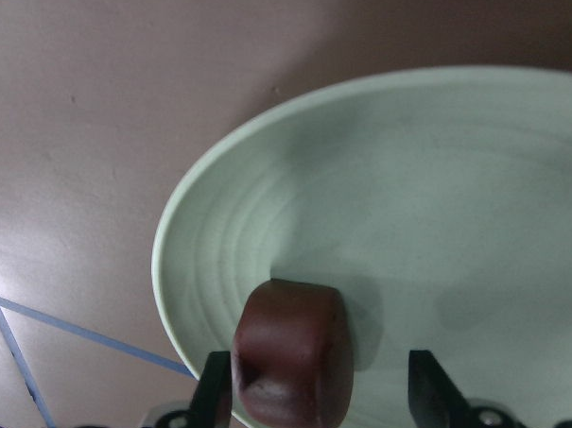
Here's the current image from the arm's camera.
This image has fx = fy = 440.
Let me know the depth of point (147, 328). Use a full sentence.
The range from the camera to point (147, 328) is 227 mm.

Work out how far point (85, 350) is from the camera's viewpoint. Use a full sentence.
The estimated depth of point (85, 350) from the camera is 264 mm.

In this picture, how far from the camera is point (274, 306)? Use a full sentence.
Measured from the camera, point (274, 306) is 155 mm away.

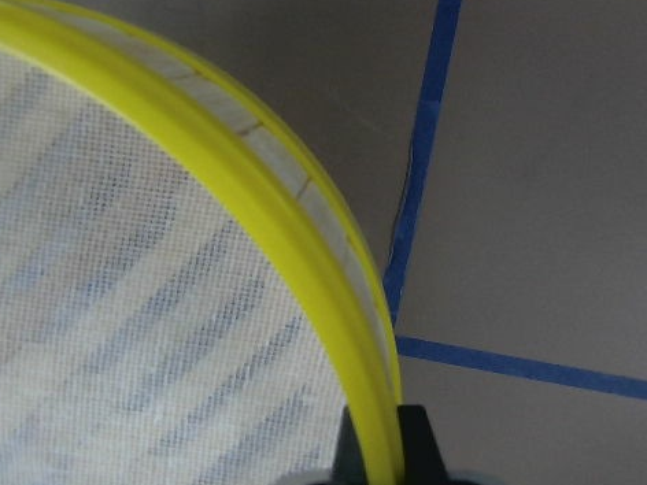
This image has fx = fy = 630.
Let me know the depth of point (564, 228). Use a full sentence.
The range from the camera to point (564, 228) is 291 mm.

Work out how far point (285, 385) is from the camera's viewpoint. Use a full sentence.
The estimated depth of point (285, 385) from the camera is 150 mm.

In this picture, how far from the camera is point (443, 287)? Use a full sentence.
Measured from the camera, point (443, 287) is 303 mm away.

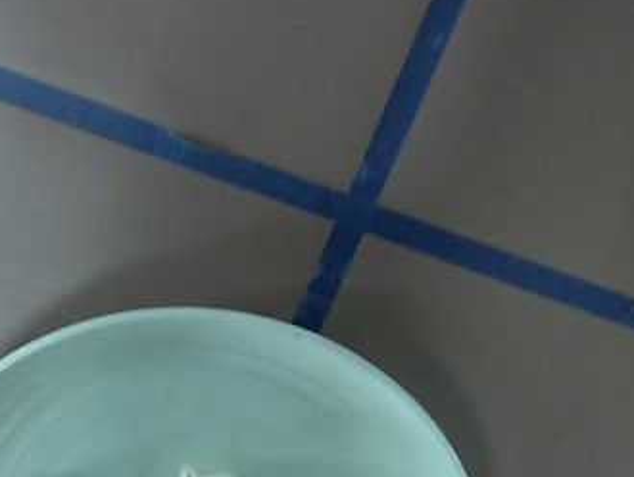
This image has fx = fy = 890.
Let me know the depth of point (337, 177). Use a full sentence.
The range from the camera to point (337, 177) is 285 mm.

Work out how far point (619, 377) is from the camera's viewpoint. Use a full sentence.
The estimated depth of point (619, 377) from the camera is 312 mm.

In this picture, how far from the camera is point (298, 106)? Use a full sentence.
Measured from the camera, point (298, 106) is 278 mm away.

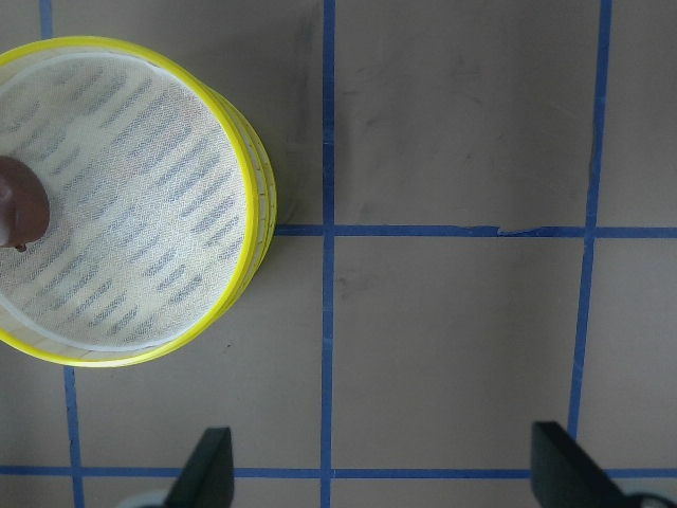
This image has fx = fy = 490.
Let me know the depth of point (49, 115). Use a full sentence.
The range from the camera to point (49, 115) is 340 mm.

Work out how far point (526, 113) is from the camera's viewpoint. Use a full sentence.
The estimated depth of point (526, 113) from the camera is 428 mm.

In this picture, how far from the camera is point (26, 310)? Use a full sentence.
Measured from the camera, point (26, 310) is 358 mm away.

